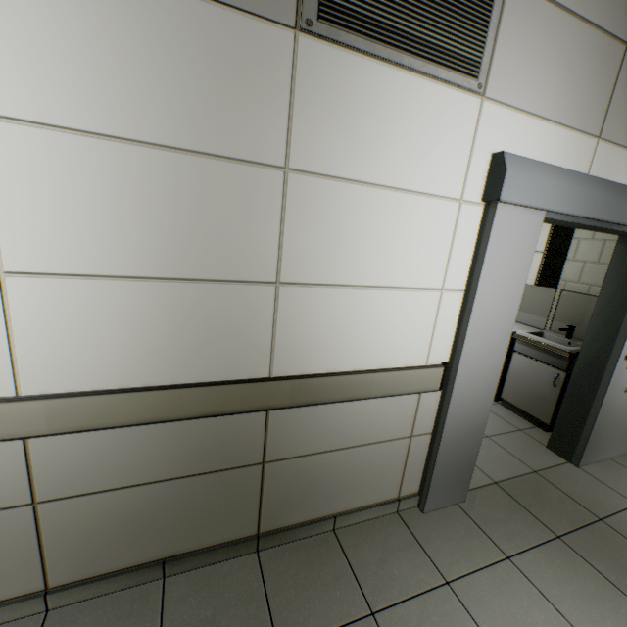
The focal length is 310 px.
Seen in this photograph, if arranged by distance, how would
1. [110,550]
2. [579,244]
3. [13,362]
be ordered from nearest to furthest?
[13,362] → [110,550] → [579,244]

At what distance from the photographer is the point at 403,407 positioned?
2.00 metres

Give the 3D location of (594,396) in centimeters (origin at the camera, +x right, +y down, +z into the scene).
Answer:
(251, 74, 280)

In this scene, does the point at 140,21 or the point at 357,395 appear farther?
the point at 357,395

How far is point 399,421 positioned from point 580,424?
213 cm

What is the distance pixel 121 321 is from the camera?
1.28 meters

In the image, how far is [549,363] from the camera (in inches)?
133

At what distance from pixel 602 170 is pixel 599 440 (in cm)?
241

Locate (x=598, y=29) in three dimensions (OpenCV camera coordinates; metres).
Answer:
(1.58, -1.57, 1.74)

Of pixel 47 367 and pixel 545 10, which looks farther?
pixel 545 10

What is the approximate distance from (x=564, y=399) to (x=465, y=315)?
6.67 feet

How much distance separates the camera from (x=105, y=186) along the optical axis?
3.74ft

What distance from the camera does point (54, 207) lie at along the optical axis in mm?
1104

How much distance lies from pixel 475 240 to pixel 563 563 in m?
2.12

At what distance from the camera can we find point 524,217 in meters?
1.81

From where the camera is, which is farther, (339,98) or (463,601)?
(463,601)

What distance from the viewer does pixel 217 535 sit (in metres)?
1.75

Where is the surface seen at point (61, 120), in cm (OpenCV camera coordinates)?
(-84, -65, 105)

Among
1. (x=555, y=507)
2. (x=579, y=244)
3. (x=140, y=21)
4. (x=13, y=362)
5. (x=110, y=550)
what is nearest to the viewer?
(x=140, y=21)

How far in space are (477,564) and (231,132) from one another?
8.89ft

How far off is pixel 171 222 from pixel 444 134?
4.50 feet

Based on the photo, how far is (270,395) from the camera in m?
1.57

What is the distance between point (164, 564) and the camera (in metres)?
1.65
